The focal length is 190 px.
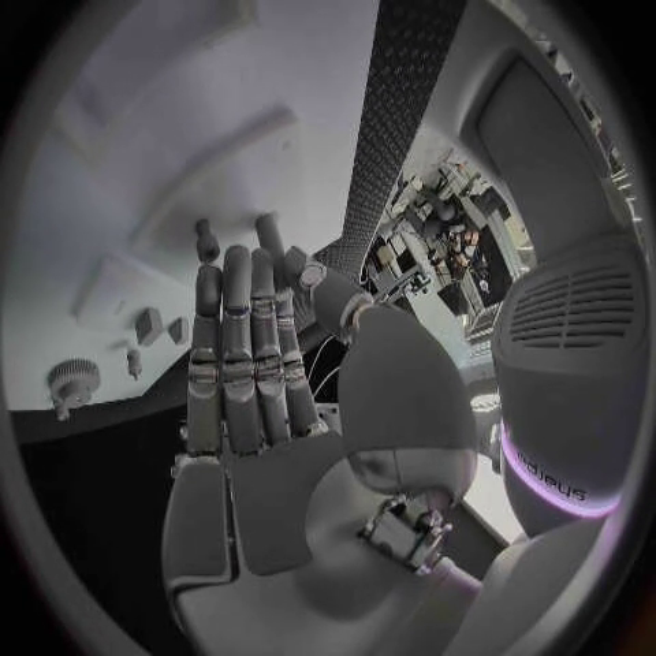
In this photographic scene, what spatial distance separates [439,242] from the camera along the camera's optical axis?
2.280m

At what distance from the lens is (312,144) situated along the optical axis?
9.5cm

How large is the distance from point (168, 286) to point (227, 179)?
0.273 ft

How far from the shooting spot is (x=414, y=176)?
162.3 centimetres

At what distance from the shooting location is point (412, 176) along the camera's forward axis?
1625 mm

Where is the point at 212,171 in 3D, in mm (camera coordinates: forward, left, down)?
(71, 57, -64)

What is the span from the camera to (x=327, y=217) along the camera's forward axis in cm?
17.9

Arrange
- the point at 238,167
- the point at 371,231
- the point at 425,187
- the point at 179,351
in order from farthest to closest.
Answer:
the point at 425,187
the point at 371,231
the point at 179,351
the point at 238,167

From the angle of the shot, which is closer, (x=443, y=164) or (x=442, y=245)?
(x=443, y=164)

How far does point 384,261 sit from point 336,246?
4.111 feet

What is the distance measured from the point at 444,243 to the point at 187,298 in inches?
118.77

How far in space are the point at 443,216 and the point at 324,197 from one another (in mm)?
2397

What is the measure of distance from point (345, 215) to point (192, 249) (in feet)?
0.544

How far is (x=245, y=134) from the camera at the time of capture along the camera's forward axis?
0.067 m

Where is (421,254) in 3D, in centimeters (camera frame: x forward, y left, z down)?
(253.0, -153.4, -90.2)

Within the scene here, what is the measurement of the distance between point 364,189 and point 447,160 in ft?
8.331

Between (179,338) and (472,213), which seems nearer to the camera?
(179,338)

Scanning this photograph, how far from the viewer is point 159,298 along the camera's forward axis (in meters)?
0.110

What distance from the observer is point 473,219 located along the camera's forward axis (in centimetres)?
167.1

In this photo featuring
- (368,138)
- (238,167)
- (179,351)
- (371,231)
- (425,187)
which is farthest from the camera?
(425,187)

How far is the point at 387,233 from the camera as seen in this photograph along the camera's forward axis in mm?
1252

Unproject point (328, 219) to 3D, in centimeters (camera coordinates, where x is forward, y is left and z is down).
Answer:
(18.3, -0.6, -9.2)

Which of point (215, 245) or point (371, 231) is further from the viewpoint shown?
point (371, 231)
